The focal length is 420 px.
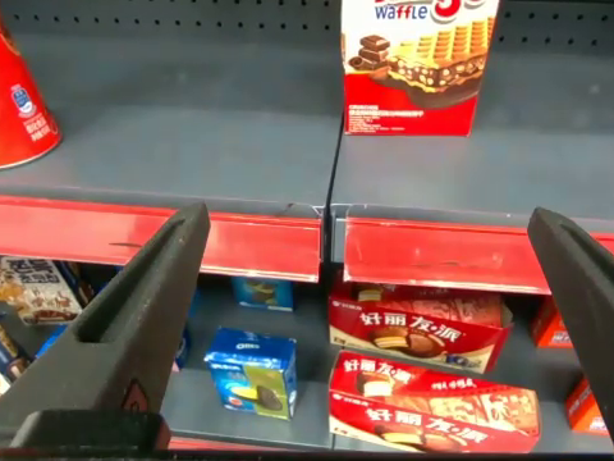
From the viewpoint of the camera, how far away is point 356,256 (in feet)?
0.797

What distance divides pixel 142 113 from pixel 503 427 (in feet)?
1.478

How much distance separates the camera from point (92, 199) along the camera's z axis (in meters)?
0.270

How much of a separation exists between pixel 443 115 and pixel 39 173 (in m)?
0.271

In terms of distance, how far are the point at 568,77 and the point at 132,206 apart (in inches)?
15.08

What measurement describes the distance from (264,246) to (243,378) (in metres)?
0.292

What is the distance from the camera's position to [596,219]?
226 millimetres

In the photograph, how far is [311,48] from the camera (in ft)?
1.427

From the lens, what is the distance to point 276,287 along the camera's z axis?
62.5 centimetres

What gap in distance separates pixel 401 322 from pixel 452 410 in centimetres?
13.2

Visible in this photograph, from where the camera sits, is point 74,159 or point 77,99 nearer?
point 74,159

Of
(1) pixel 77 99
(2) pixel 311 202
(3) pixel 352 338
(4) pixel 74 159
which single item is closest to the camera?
(2) pixel 311 202

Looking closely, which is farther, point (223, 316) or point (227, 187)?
point (223, 316)

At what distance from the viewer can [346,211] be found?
0.242 m

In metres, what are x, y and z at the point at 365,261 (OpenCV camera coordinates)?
(0.034, 0.018, 0.243)

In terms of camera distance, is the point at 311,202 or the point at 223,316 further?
the point at 223,316

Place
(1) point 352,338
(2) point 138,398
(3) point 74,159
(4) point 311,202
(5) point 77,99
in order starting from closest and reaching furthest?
(2) point 138,398
(4) point 311,202
(3) point 74,159
(5) point 77,99
(1) point 352,338

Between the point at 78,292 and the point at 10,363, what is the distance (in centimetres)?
11.6

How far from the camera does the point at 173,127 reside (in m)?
0.327

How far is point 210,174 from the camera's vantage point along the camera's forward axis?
276 millimetres

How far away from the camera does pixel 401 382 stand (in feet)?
1.499

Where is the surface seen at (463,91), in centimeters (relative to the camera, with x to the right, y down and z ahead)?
(10.5, -9.3, 27.3)

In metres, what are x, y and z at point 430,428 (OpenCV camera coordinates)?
(0.135, 0.216, 0.449)
